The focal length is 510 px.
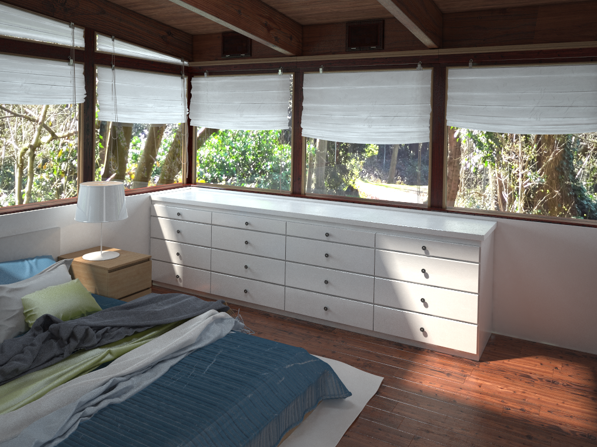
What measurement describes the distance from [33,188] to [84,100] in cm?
84

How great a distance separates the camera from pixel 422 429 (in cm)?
297

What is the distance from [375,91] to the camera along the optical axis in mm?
4390

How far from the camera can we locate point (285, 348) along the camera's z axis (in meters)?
3.18

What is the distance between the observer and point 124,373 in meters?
2.68

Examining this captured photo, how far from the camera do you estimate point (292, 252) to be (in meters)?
4.32

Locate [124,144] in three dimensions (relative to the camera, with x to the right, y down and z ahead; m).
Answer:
(-1.65, -0.75, 4.83)

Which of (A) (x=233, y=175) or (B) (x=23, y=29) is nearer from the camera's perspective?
(B) (x=23, y=29)

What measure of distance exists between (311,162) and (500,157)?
1.71 metres

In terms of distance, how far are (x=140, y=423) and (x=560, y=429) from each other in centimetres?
218

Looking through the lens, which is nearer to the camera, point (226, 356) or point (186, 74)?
point (226, 356)

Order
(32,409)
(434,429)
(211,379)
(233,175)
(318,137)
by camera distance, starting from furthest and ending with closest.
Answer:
(233,175) → (318,137) → (434,429) → (211,379) → (32,409)

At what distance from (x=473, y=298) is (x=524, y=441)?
0.98 meters

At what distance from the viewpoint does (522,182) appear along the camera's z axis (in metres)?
4.02

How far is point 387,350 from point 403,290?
432mm

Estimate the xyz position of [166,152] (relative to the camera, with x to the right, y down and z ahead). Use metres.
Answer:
(-1.38, -0.74, 5.33)

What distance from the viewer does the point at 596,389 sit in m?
3.42

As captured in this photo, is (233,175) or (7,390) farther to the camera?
(233,175)

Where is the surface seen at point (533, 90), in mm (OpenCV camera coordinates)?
(1784, -1001, 3774)

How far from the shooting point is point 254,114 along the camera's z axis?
16.5 ft

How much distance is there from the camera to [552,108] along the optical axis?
3.74 meters

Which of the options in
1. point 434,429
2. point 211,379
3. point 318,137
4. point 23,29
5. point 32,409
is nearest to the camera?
point 32,409

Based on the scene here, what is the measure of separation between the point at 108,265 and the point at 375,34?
2.96m
